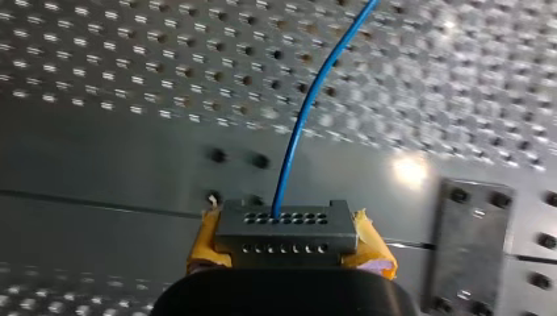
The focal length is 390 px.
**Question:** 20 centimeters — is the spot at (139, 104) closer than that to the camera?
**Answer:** no

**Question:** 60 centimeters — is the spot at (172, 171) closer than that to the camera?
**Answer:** yes

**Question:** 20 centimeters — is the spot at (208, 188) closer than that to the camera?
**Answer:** no

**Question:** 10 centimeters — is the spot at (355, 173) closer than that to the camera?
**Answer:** no

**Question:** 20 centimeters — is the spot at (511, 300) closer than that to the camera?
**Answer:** no

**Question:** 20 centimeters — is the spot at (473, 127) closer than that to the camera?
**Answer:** no

